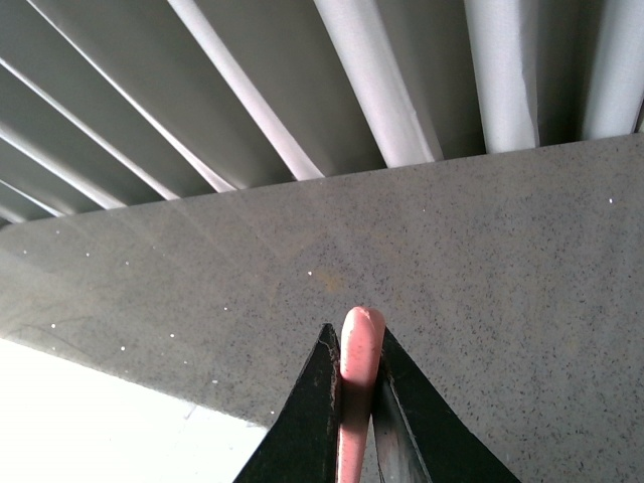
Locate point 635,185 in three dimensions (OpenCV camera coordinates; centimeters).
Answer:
(30.2, -5.8, 38.2)

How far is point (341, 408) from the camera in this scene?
3.49 inches

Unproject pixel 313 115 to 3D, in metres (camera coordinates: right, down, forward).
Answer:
(-0.011, -0.165, 0.505)

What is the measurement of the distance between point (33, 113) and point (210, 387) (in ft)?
1.568

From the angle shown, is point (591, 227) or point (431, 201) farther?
point (431, 201)

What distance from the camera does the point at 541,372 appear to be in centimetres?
32.9

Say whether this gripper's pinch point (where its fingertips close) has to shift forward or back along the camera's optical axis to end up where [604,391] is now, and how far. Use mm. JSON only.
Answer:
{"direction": "forward", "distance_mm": 205}

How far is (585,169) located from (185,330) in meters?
0.498

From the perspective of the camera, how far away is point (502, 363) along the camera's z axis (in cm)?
34.5

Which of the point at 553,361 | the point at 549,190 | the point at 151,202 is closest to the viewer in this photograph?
the point at 553,361

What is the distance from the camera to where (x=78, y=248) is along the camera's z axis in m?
0.736

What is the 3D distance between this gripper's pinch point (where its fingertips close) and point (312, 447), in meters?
0.041

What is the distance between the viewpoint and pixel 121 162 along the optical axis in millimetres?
622

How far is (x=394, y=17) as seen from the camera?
36.1cm

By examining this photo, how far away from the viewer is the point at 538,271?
1.230 ft

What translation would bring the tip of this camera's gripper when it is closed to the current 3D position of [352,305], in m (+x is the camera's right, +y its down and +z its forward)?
(0.026, 0.042, 0.335)

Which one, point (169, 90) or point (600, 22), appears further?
point (169, 90)

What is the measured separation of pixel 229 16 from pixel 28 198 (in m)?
0.659

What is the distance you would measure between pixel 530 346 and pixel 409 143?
0.855 ft

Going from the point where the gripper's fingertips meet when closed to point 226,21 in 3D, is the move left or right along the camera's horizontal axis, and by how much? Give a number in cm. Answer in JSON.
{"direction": "left", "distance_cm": 10.0}

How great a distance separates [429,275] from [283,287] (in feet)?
0.575

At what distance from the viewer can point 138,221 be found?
0.702 metres

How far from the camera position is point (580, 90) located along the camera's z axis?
1.376 ft

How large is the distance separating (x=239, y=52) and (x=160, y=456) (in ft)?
1.435

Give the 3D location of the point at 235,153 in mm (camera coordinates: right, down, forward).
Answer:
(-126, -136, 590)

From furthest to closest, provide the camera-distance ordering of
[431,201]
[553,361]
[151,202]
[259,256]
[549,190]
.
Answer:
[151,202], [259,256], [431,201], [549,190], [553,361]
